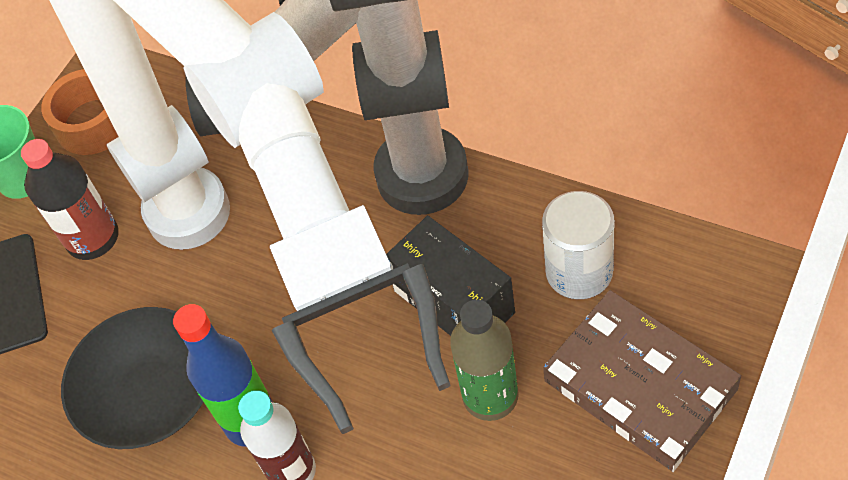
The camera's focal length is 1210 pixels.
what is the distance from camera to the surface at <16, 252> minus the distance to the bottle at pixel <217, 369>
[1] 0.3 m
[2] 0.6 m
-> [1] 0.3 m
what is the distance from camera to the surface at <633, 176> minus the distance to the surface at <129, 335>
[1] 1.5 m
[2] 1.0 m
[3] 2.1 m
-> [2] 1.0 m
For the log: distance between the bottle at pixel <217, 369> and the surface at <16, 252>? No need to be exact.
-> 0.4 m
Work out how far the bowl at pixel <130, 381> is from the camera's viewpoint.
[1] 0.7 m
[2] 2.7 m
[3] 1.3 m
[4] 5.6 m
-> [3] 1.3 m
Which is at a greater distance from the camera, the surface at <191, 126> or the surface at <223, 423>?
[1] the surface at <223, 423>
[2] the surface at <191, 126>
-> [2] the surface at <191, 126>
